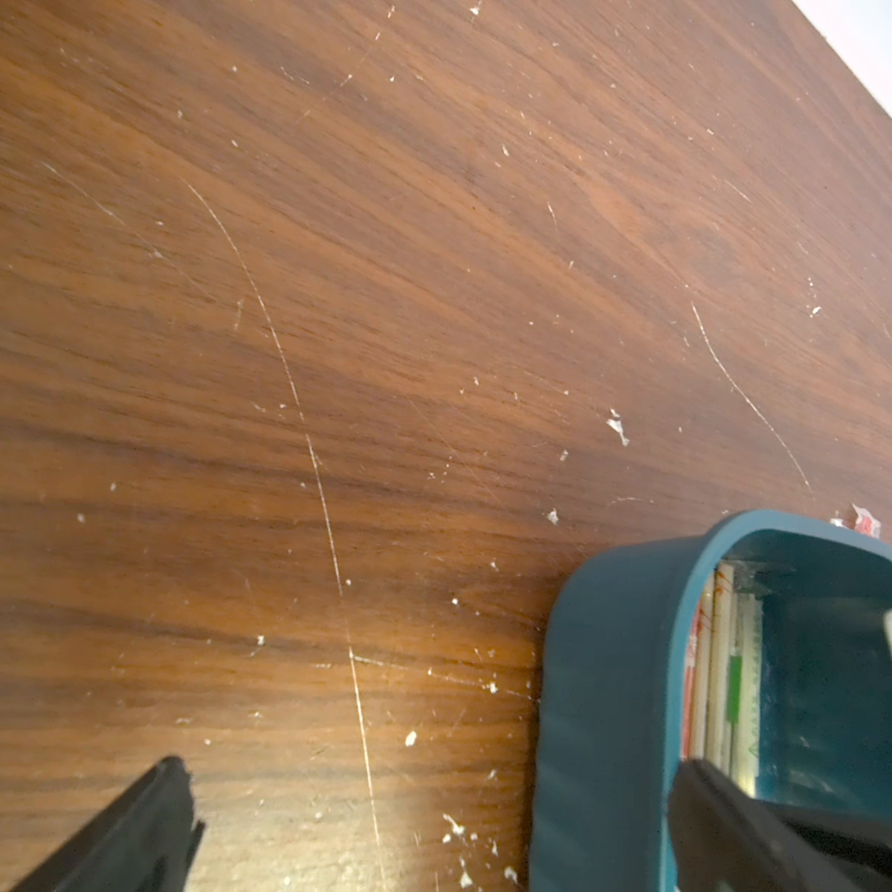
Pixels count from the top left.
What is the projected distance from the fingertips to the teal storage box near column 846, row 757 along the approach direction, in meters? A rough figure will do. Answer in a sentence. Ignoring sideways offset, the teal storage box near column 846, row 757 is ahead of the fingertips along the tool axis by 0.08 meters.
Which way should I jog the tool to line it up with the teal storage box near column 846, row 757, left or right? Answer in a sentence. Relative to my fingers, the teal storage box near column 846, row 757 is on my right.
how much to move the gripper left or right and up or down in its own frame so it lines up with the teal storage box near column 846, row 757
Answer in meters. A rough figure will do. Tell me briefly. Go 0.18 meters right and 0.10 meters down.
